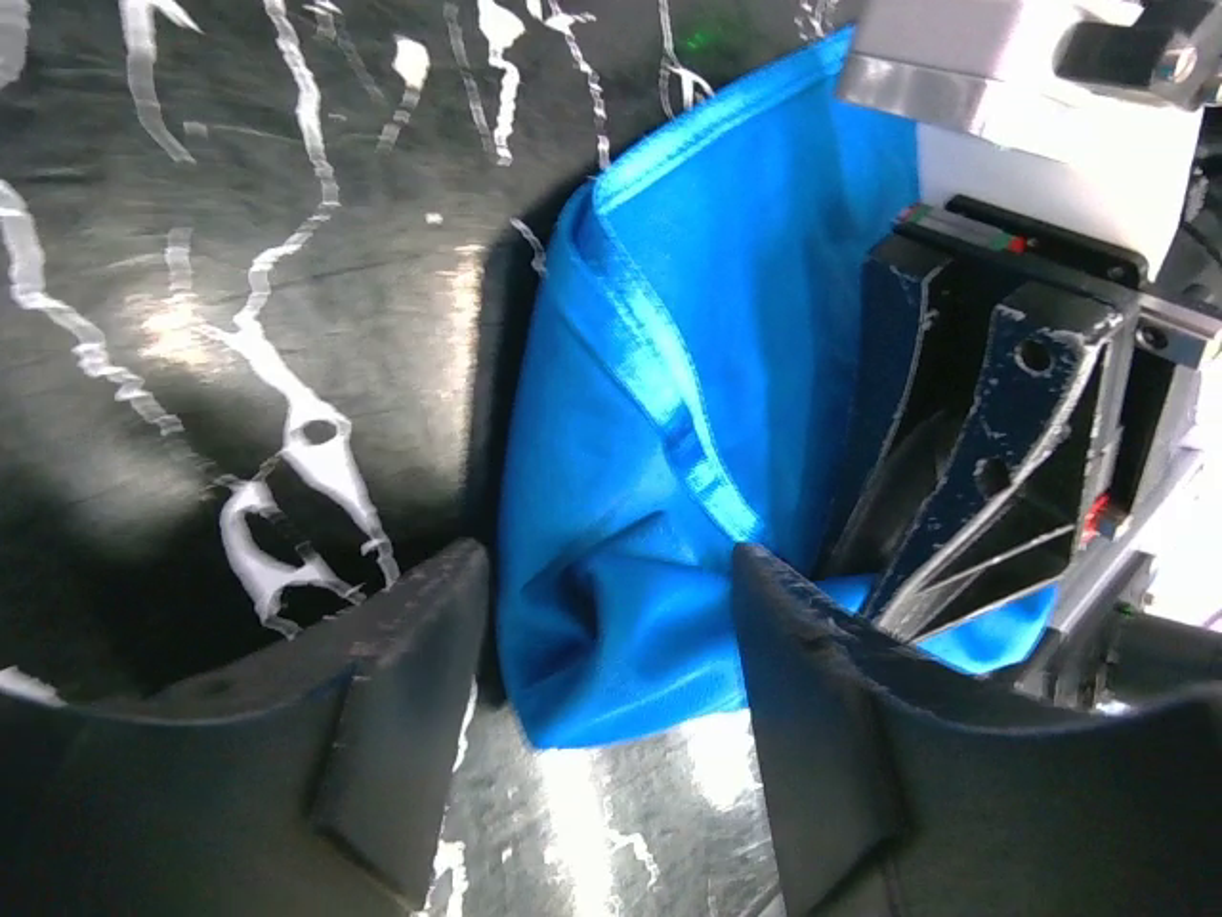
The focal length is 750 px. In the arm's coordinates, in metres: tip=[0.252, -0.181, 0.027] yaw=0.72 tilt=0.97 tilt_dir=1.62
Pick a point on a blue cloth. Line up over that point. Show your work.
Blue cloth: pixel (690, 373)
Spot straight below the gripper: (583, 555)
Gap right in the picture ≈ 0.015 m
Gap up in the picture ≈ 0.037 m
Picture right, in the arm's axes = (cos(yaw), sin(yaw)) = (cos(0.72), sin(0.72)) = (0.752, 0.659)
Picture up, in the arm's axes = (-sin(yaw), cos(yaw)) = (-0.659, 0.752)
Move = gap right × picture right + gap up × picture up = 0.015 × (0.752, 0.659) + 0.037 × (-0.659, 0.752) = (-0.013, 0.038) m
Goal = tip + move = (0.252, -0.181) + (-0.013, 0.038) = (0.239, -0.143) m
Distance to move = √((-0.013)² + 0.038²) = 0.040 m
Lined up already (within 0.02 m)? 0.040 ≥ 0.02, so no
